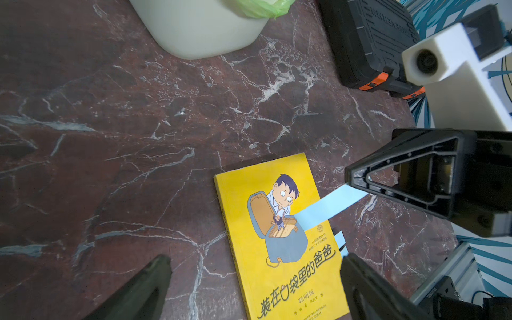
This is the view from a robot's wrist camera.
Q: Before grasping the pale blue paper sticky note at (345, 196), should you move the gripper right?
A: Yes.
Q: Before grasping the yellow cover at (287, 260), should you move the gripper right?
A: Yes.
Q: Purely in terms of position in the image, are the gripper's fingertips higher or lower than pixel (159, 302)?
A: The gripper's fingertips are higher in the image.
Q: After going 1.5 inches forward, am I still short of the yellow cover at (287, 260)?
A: Yes.
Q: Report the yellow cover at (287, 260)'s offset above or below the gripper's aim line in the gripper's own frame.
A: The up/down offset of the yellow cover at (287, 260) from the tool axis, in gripper coordinates, is 5.0 inches down.
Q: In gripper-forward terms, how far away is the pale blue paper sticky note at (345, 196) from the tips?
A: I'd say 3.3 inches.
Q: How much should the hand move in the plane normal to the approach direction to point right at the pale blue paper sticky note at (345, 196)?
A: Shift 3.6 inches to the right and 1.0 inches down.
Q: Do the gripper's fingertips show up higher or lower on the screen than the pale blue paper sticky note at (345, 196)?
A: The gripper's fingertips are lower in the picture.
